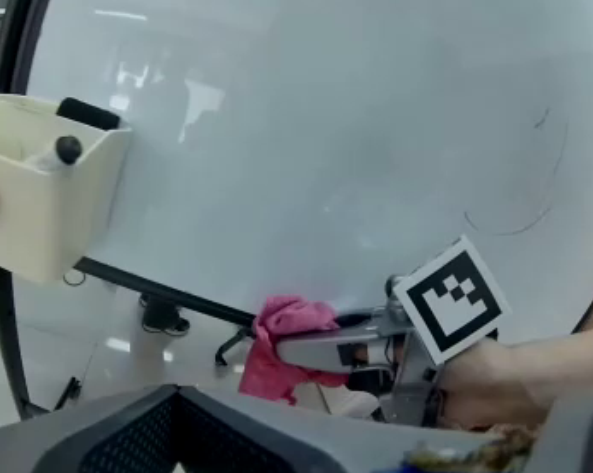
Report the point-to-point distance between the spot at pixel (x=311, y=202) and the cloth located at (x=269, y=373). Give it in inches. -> 6.7 in.
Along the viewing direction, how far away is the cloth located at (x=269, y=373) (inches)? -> 9.5 in.
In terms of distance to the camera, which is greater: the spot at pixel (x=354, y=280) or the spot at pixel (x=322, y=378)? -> The spot at pixel (x=354, y=280).
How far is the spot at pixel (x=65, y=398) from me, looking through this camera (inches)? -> 20.5 in.
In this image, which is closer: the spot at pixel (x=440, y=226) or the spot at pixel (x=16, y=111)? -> The spot at pixel (x=16, y=111).
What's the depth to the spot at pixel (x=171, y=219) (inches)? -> 8.2 in.
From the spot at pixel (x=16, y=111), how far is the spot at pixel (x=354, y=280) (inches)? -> 13.0 in.
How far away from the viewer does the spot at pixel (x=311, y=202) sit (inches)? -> 9.2 in.
